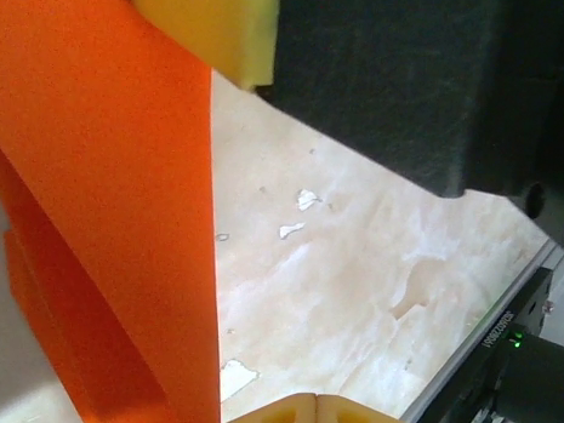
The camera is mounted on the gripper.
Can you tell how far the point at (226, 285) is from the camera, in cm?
12.8
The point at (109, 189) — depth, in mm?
97
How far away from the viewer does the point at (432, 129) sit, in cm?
7.0
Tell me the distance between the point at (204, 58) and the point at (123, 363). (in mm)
68
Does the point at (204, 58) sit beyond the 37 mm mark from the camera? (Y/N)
Y
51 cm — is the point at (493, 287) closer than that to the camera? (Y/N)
Y
